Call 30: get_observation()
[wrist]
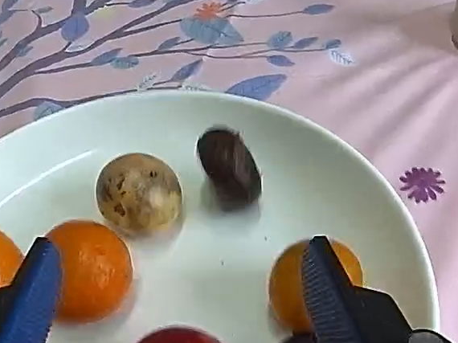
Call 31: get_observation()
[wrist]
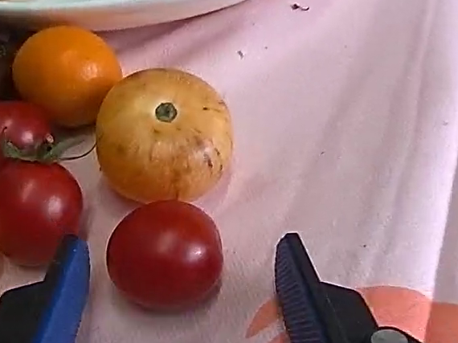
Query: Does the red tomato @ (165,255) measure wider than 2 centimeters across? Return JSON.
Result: {"estimate": true}
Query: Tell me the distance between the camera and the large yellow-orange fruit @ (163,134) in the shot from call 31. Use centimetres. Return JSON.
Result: {"estimate_cm": 14.0}
